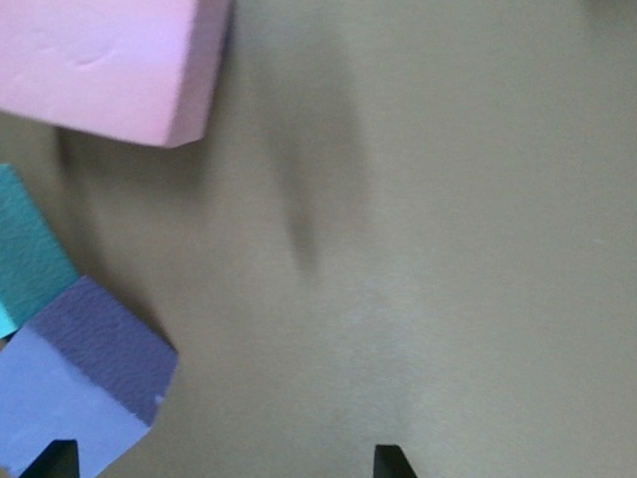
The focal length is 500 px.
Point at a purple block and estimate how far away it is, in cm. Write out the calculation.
Pixel: (62, 385)
Opposite edges: (6, 469), (136, 319)
Apparent span = √((136 − 6)² + (469 − 319)²) = 198 px
Physical span ≈ 7.9 cm
Distance from the camera = focal length × physical span ÷ apparent span = 500 × 7.9 ÷ 198 = 19.9 cm
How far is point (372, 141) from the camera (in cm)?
20.5
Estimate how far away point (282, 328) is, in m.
0.234
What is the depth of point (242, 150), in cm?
20.9
